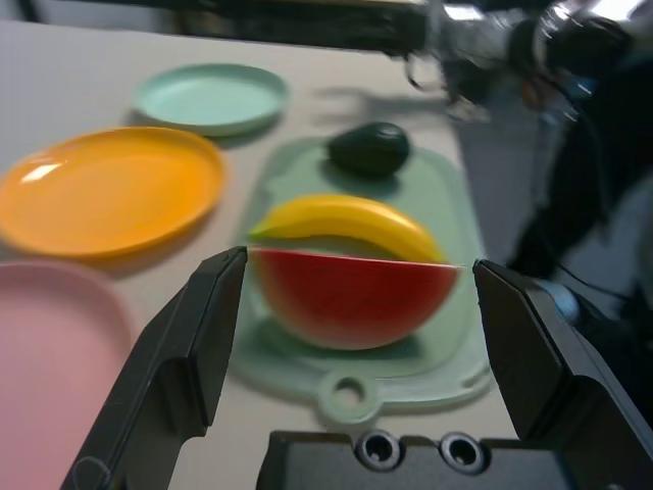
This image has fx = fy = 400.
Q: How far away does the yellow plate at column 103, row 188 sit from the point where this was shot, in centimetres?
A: around 38.8cm
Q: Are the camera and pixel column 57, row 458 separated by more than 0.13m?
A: yes
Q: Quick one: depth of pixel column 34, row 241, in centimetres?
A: around 32.4cm
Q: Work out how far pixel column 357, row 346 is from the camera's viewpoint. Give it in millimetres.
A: around 255mm
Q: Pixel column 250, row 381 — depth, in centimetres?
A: around 25.3cm
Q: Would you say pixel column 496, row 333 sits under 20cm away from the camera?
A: yes
